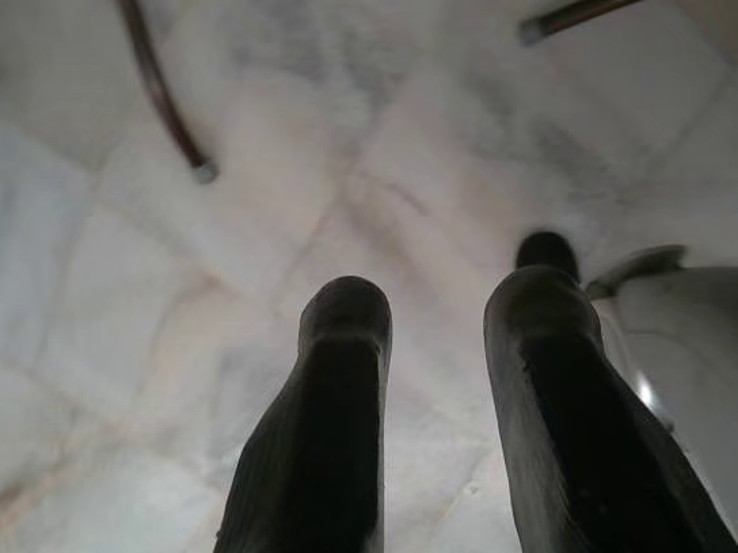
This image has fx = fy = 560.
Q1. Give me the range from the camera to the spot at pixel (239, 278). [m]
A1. 0.632

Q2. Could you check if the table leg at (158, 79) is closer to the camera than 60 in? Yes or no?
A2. yes

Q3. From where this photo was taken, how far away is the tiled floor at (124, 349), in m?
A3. 0.669

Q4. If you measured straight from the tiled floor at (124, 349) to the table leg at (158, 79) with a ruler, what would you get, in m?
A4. 0.311

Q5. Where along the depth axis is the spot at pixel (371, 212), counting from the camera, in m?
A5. 0.599

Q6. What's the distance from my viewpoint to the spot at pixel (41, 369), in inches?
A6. 27.3

